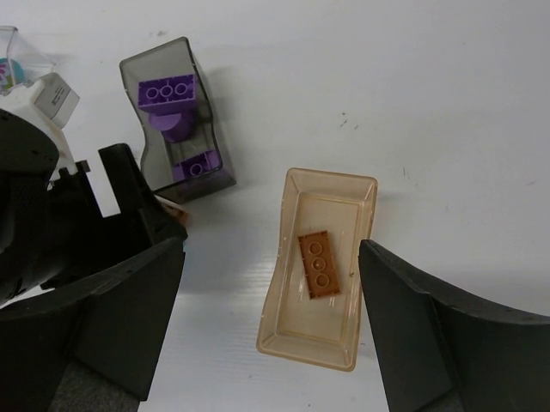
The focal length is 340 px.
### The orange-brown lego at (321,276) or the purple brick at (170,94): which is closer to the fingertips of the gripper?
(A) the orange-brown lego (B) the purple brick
(A) the orange-brown lego

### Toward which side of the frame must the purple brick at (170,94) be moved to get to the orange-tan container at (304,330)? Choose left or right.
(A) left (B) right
(B) right

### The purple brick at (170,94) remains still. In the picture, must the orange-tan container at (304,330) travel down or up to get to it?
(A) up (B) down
(A) up

